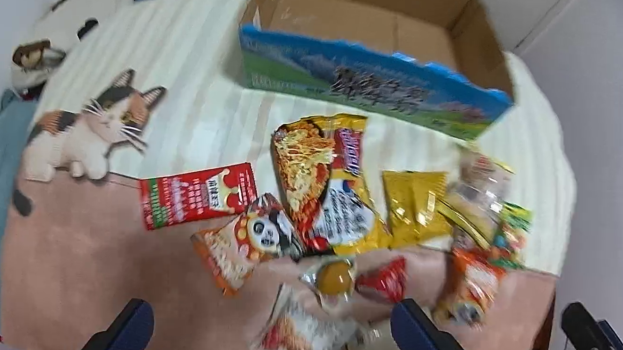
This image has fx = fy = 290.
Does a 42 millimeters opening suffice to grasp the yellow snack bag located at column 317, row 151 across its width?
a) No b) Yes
a

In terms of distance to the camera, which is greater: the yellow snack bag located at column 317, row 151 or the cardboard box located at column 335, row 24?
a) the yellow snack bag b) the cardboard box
b

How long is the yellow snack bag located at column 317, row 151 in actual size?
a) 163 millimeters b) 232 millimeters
a

